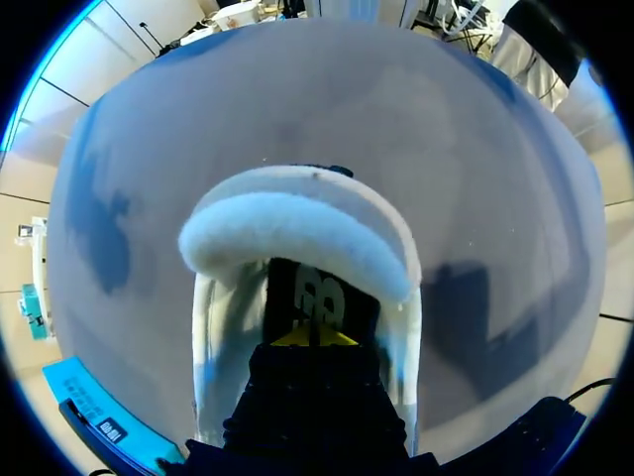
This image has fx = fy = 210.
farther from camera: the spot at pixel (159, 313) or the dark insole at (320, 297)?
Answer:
spot at pixel (159, 313)
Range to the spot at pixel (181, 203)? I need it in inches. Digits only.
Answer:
6.1
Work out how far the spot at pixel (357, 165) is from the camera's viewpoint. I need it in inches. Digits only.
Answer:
5.8
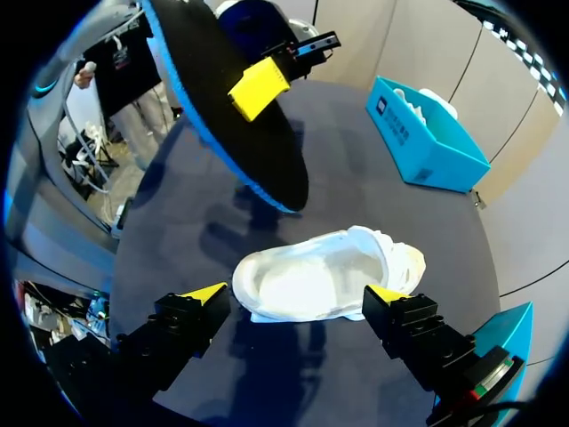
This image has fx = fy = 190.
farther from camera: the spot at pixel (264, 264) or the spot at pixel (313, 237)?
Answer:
spot at pixel (313, 237)
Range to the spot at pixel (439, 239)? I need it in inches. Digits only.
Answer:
13.1
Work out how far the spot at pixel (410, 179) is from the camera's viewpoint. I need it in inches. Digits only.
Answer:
15.2
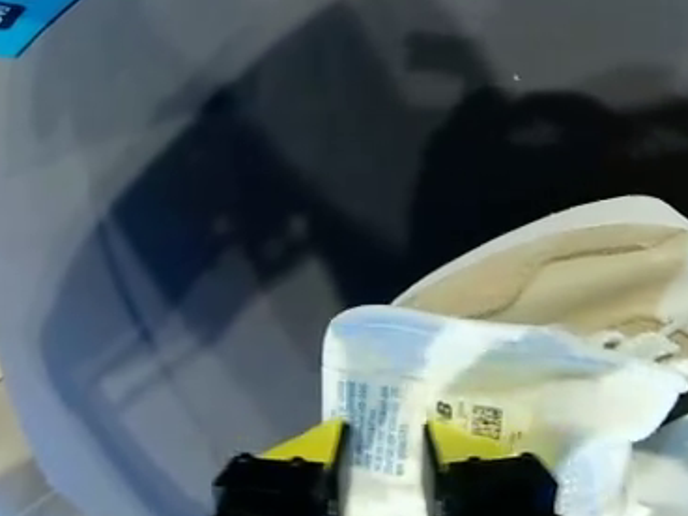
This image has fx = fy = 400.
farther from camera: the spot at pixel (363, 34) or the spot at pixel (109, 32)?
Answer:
spot at pixel (109, 32)
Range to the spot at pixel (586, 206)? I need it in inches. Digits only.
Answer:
4.9
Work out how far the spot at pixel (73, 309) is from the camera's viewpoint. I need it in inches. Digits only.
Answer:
11.2
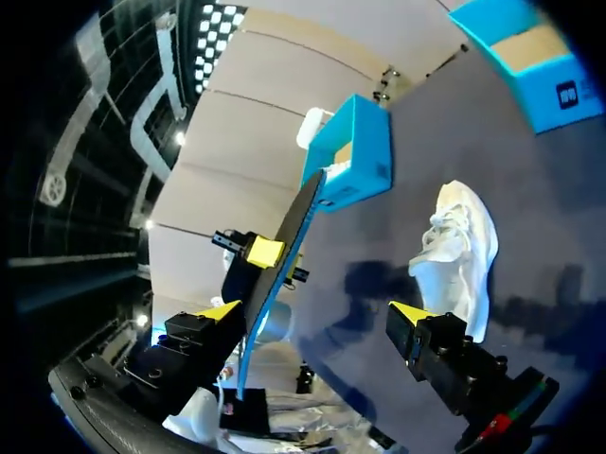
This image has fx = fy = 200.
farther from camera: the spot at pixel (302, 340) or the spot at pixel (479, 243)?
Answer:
spot at pixel (302, 340)
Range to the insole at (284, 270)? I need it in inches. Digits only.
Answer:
5.4
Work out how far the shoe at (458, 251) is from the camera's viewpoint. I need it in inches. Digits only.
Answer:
7.9
